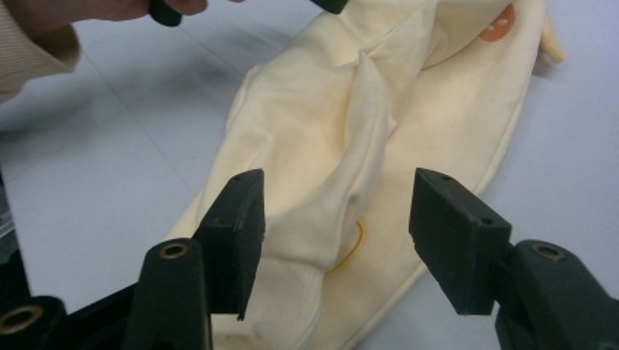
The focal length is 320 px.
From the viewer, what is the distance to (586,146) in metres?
0.186

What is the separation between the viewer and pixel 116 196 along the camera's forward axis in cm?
22.4

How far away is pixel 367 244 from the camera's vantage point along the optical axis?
16.7 centimetres

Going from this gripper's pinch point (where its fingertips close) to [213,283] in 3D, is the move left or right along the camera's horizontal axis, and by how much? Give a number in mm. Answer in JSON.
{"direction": "left", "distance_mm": 30}

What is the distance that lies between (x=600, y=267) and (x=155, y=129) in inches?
11.65

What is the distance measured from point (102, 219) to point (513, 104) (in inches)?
10.88

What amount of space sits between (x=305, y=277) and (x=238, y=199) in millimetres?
63

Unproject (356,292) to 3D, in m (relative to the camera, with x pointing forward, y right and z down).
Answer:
(0.155, 0.023, 0.058)

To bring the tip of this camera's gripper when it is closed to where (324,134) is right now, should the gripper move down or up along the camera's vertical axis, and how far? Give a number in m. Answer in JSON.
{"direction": "up", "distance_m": 0.030}

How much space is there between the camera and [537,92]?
0.702 ft

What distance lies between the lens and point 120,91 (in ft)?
0.962

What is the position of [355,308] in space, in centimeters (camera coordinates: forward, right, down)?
(15.1, 2.2, 6.4)

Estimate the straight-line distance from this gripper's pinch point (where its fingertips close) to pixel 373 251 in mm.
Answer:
67

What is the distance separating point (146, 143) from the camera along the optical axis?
0.816ft

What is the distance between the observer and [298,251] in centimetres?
12.8

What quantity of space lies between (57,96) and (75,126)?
0.058m

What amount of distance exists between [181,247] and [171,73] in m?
0.275

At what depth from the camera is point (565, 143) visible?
0.189 metres

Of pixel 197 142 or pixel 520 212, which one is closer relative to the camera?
pixel 520 212

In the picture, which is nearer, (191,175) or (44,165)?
(191,175)

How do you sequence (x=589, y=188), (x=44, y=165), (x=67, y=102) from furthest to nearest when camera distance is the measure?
(x=67, y=102)
(x=44, y=165)
(x=589, y=188)

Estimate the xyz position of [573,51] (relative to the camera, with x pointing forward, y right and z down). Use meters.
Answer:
(0.230, 0.192, -0.090)

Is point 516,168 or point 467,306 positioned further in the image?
point 516,168

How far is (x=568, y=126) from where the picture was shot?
0.196m

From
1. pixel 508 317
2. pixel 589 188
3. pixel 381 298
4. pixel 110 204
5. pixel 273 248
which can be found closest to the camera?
pixel 508 317

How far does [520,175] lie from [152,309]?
0.199 m

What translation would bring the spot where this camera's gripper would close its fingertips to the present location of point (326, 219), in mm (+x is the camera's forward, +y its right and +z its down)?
(13, -2, 11)
